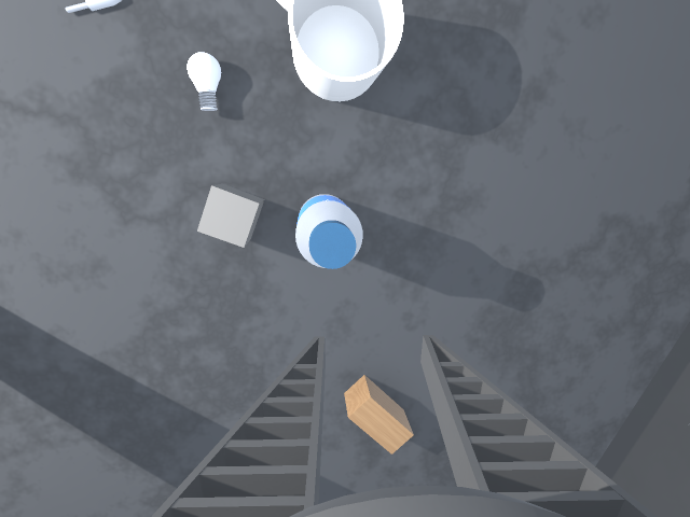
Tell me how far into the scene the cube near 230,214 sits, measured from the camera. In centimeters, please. 30.5 centimeters.
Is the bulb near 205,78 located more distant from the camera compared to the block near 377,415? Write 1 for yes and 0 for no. 0
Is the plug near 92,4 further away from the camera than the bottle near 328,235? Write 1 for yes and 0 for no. 1
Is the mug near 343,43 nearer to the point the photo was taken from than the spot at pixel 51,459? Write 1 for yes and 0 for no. 1
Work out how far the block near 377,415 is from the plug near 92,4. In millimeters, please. 425 millimeters.
